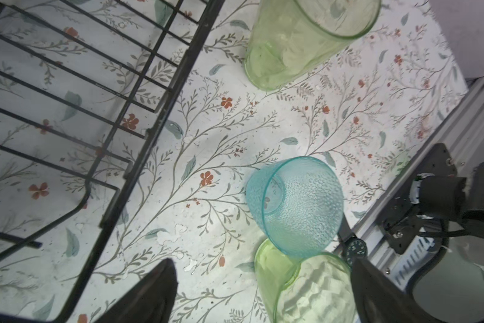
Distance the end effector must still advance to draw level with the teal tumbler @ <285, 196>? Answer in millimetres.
144 mm
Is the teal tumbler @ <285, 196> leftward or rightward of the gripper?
right
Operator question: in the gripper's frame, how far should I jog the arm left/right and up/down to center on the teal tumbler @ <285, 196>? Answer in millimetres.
right by 25 mm; down by 71 mm
